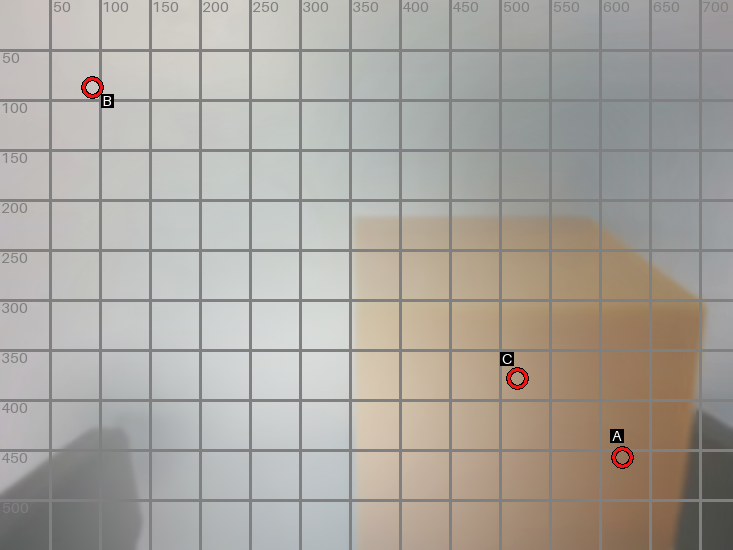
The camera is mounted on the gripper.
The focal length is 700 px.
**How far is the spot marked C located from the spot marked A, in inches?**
Roughly 0.7 inches.

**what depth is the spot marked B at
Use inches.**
4.2 inches from the camera.

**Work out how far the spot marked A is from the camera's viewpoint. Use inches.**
It's roughly 3.6 inches from the lens.

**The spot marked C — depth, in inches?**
Around 3.4 inches.

